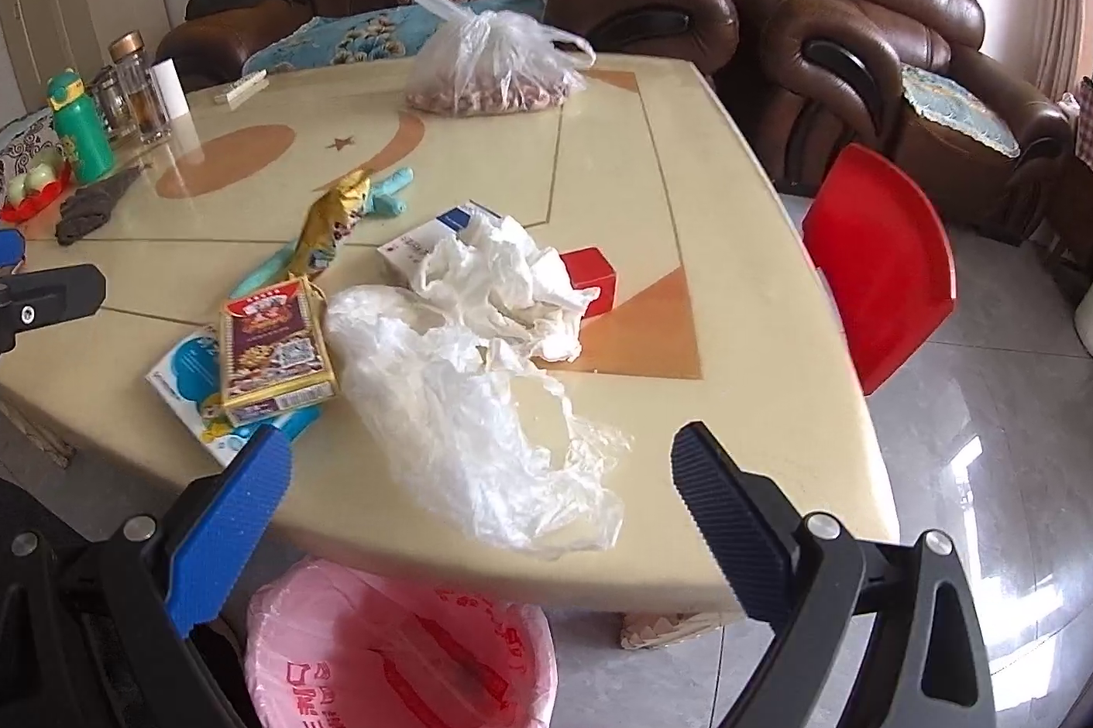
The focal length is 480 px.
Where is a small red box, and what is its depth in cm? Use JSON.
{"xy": [591, 276], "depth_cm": 27.0}
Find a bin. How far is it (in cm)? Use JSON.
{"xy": [401, 663], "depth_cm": 47.6}
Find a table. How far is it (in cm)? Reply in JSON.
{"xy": [757, 206], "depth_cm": 36.5}
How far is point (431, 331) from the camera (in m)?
0.235
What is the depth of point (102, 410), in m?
0.256
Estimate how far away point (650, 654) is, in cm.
45.8
